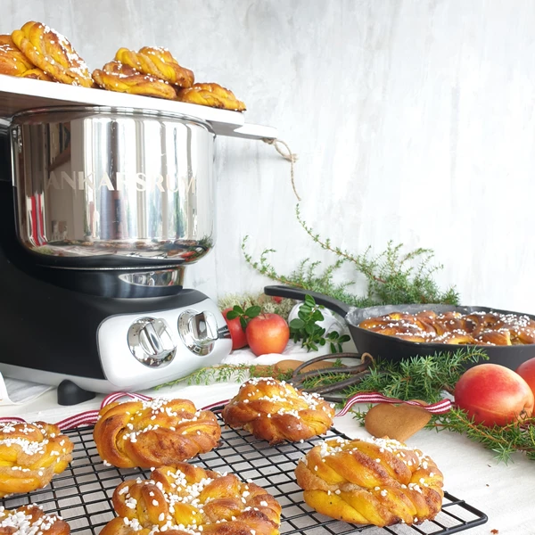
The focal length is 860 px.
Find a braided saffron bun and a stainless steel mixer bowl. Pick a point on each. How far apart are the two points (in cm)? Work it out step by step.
Braided saffron bun: pixel (370, 482), depth ~ 64.6 cm
Stainless steel mixer bowl: pixel (113, 187), depth ~ 83.9 cm
Offset in the image plane ~ 33.2 cm
Depth offset = 83.9 - 64.6 = 19.3 cm
Straight-line distance = sqrt(offset in the image plane**2 + depth offset**2) = sqrt(33.2**2 + 19.3**2) = 38.4 cm
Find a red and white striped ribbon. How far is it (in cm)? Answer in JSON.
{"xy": [382, 399], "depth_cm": 84.1}
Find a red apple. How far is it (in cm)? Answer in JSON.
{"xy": [493, 395], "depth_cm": 78.6}
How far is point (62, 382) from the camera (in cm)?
88.4
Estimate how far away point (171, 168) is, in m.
0.87
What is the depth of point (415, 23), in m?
1.25
